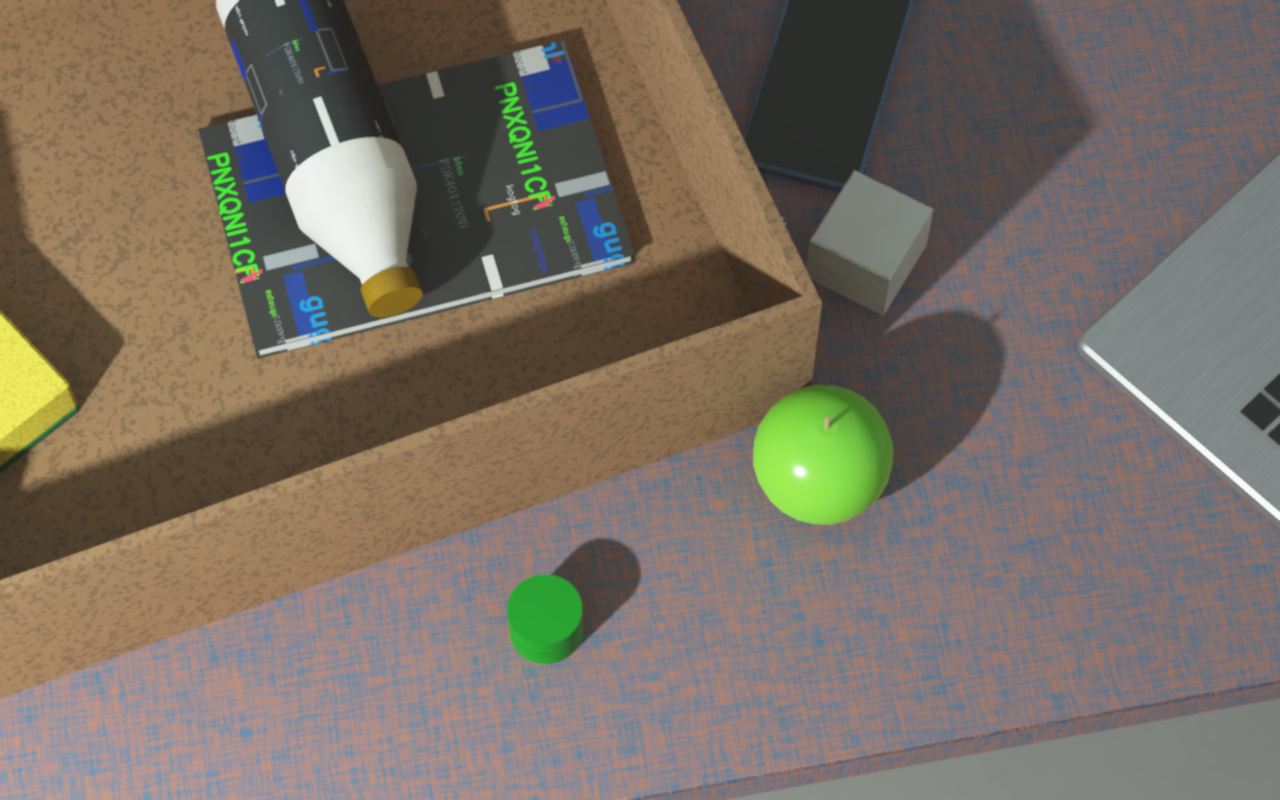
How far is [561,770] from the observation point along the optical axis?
140.2 cm

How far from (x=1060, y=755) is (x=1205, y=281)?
717 millimetres

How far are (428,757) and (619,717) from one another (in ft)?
0.324

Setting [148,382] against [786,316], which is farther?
[148,382]

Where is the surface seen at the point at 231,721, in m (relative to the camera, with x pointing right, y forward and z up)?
(-0.208, 1.413, -0.163)

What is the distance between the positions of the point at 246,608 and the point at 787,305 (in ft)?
1.056

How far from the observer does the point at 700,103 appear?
4.781ft

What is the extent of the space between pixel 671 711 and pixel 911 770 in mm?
757

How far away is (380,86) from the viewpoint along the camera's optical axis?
156.2 centimetres

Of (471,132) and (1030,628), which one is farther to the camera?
(471,132)

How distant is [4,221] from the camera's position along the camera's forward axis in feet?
5.038

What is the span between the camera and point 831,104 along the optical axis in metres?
1.563

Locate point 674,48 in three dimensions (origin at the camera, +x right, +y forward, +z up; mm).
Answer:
(18, 1472, 186)

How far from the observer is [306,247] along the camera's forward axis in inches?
59.75

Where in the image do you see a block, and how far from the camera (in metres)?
(868, 242), 1.486 metres

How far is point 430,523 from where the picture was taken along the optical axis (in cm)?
143.4

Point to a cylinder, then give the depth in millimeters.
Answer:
(545, 619), 1407 millimeters

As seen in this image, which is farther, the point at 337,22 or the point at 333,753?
the point at 337,22

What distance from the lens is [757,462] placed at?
1.432 metres
